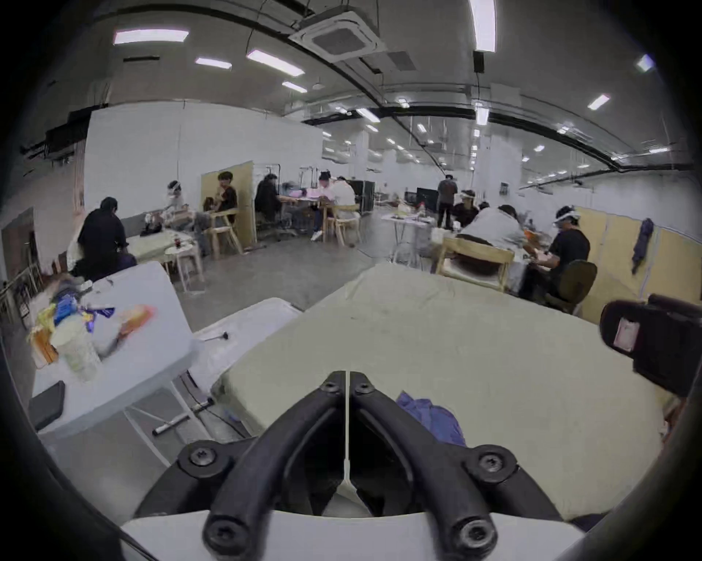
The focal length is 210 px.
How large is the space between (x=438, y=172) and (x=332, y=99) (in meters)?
4.547

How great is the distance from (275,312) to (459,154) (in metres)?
7.947

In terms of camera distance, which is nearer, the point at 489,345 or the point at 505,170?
the point at 489,345

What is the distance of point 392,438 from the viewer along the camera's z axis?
0.201ft

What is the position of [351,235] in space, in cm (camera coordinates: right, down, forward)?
(-0.1, -90.2, 397.7)

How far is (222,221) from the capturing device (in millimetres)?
2523

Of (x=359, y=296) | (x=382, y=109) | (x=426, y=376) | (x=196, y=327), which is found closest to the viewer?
(x=426, y=376)

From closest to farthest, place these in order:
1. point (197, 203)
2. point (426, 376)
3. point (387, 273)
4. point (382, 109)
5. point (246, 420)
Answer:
point (246, 420)
point (426, 376)
point (387, 273)
point (197, 203)
point (382, 109)

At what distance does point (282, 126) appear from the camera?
427.6cm

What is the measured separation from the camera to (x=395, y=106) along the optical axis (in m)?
4.898

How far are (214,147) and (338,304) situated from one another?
14.744 ft

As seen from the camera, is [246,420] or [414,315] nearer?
[246,420]

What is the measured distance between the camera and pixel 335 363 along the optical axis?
1.840 ft

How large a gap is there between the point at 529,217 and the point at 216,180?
814.0cm

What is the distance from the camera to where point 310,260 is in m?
2.691

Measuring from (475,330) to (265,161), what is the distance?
5276 mm

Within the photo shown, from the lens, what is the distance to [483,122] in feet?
12.040

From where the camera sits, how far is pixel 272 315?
1.001 m

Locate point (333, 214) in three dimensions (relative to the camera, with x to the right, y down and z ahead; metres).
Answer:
(-0.283, -1.108, 3.287)

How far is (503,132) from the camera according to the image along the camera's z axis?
402.6cm

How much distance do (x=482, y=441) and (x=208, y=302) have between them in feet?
6.883

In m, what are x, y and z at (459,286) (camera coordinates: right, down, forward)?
(0.606, 0.029, 1.063)

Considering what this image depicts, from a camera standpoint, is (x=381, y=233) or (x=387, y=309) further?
(x=381, y=233)
